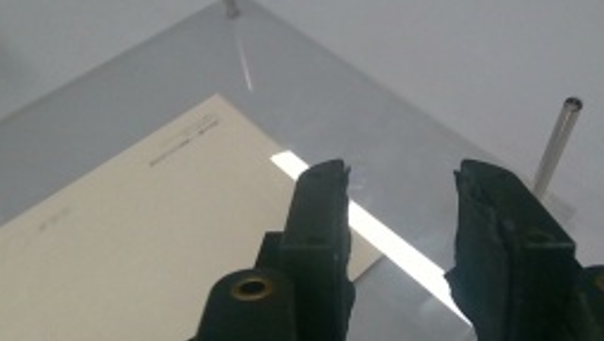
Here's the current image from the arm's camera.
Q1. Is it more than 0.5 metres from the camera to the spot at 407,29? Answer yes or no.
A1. No.

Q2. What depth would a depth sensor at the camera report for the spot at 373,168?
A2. 0.244 metres.

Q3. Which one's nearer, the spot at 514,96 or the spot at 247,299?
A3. The spot at 247,299.

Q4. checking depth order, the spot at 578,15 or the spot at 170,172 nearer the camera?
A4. The spot at 170,172.

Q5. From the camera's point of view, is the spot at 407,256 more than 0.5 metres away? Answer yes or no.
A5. No.

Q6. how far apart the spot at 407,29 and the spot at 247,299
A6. 0.266 metres.

